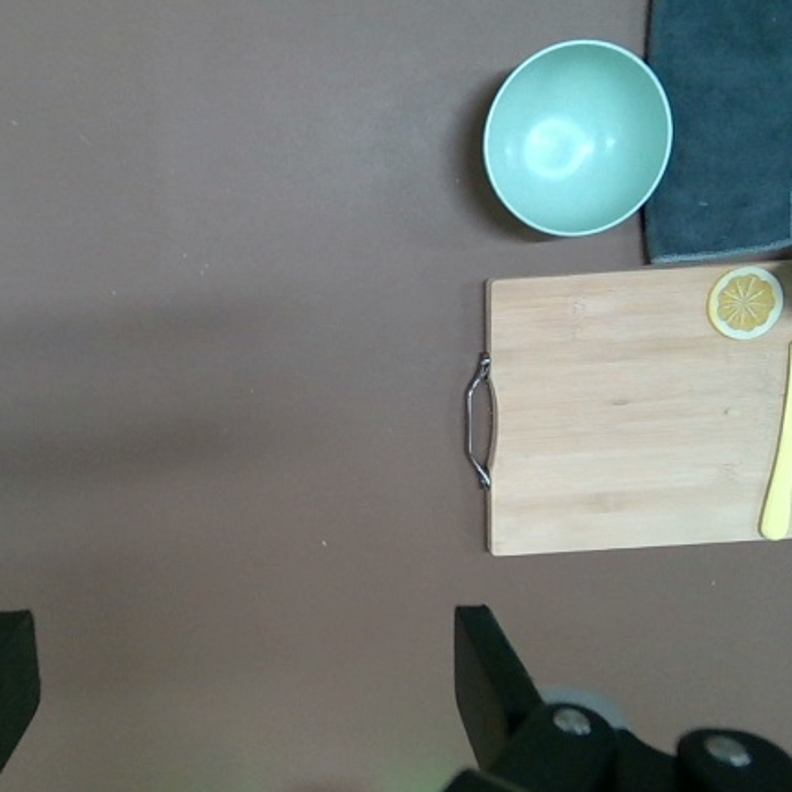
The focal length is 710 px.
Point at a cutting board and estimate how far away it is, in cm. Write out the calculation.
Pixel: (635, 420)
Edge pixels: (673, 269), (689, 544)
Apparent span = √((689 - 673)² + (544 - 269)²) = 275 px
Actual span ≈ 23.5 cm
Distance = focal length · actual span / apparent span = 710 · 23.5 / 275 = 60.7 cm
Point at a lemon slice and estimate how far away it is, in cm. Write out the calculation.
Pixel: (745, 301)
Edge pixels: (708, 303), (781, 303)
Apparent span = 781 - 708 = 73 px
Actual span ≈ 5.8 cm
Distance = focal length · actual span / apparent span = 710 · 5.8 / 73 = 56.4 cm
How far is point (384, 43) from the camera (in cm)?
53.0
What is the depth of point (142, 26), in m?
0.53
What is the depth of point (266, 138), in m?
0.54
